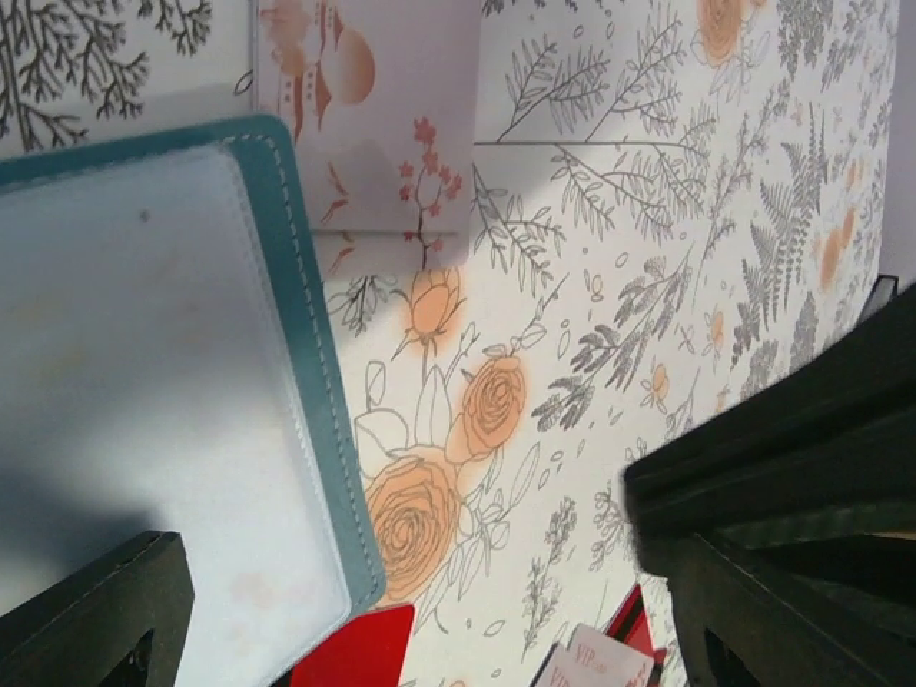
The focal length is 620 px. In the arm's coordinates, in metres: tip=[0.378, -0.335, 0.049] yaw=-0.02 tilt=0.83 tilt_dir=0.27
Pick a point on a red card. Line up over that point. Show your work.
Red card: at (357, 659)
Going straight down, the gripper lands at: (304, 497)
Error right in the picture ≈ 0.015 m
Error up in the picture ≈ -0.050 m
Picture right, in the arm's axes = (cos(yaw), sin(yaw)) = (cos(-0.02), sin(-0.02)) = (1.000, -0.020)
Picture up, in the arm's axes = (-sin(yaw), cos(yaw)) = (0.020, 1.000)
Move = error right · picture right + error up · picture up = 0.015 · (1.000, -0.020) + (-0.050) · (0.020, 1.000) = (0.014, -0.050) m
New position = tip + move = (0.378, -0.335) + (0.014, -0.050) = (0.392, -0.385) m
Length of the move = √(0.014² + (-0.050)²) = 0.052 m
Lined up to begin with (within 0.02 m)? 0.052 ≥ 0.02, so no
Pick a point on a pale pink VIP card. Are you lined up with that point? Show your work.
Pale pink VIP card: at (365, 65)
Going straight down, the gripper lands at: (304, 497)
Error right in the picture ≈ 0.019 m
Error up in the picture ≈ 0.079 m
Picture right, in the arm's axes = (cos(yaw), sin(yaw)) = (cos(-0.02), sin(-0.02)) = (1.000, -0.020)
Picture up, in the arm's axes = (-sin(yaw), cos(yaw)) = (0.020, 1.000)
Move = error right · picture right + error up · picture up = 0.019 · (1.000, -0.020) + 0.079 · (0.020, 1.000) = (0.021, 0.079) m
New position = tip + move = (0.378, -0.335) + (0.021, 0.079) = (0.399, -0.256) m
Length of the move = √(0.021² + 0.079²) = 0.082 m
Lined up (within 0.02 m)? 0.082 ≥ 0.02, so no
